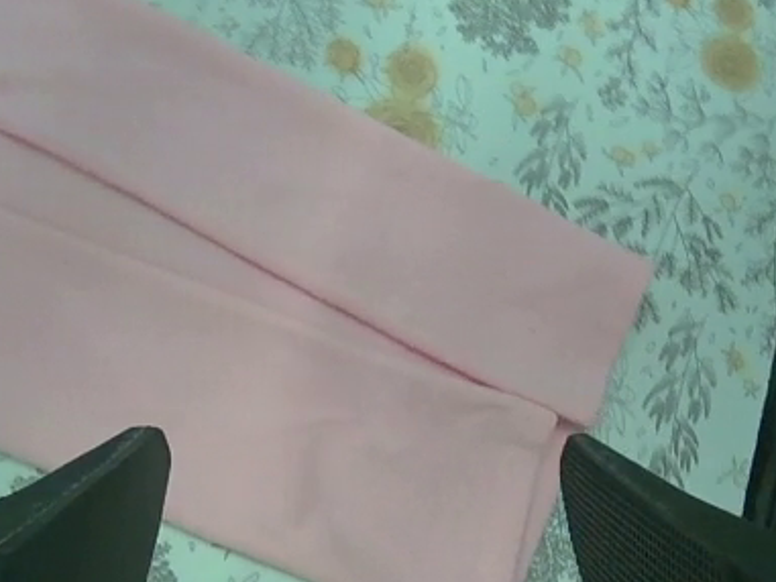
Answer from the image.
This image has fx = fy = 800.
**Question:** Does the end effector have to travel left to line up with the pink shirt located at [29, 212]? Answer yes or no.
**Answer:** Yes

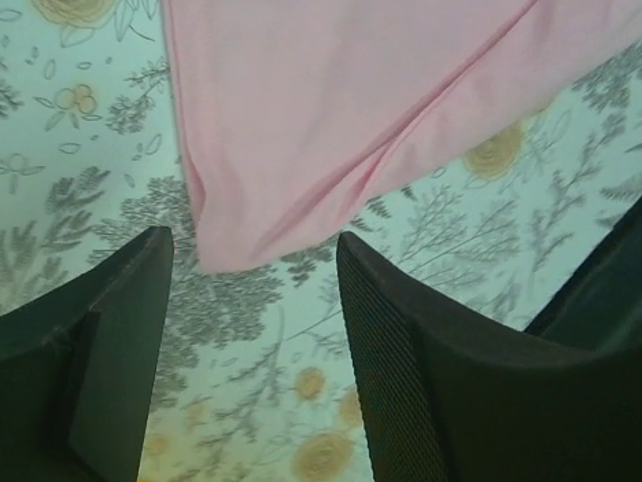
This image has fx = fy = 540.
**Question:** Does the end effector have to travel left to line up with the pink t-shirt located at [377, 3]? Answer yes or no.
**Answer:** No

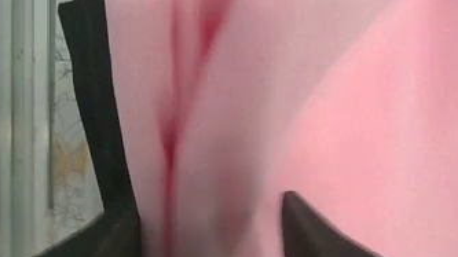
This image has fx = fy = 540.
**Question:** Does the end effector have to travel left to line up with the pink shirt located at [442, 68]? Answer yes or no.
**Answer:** No

